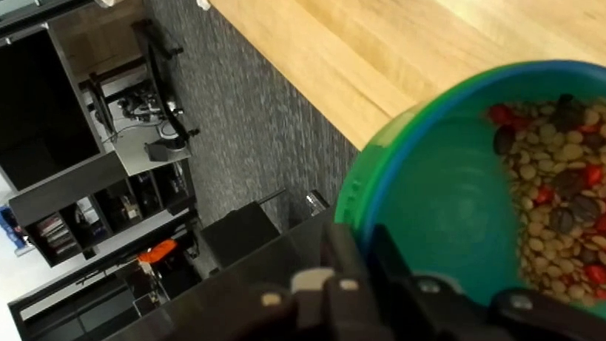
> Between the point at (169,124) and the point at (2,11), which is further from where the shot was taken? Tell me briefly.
The more distant is the point at (169,124).
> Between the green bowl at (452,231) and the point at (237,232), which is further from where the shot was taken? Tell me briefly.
The more distant is the point at (237,232).
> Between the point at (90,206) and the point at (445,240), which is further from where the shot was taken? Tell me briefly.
The more distant is the point at (90,206).
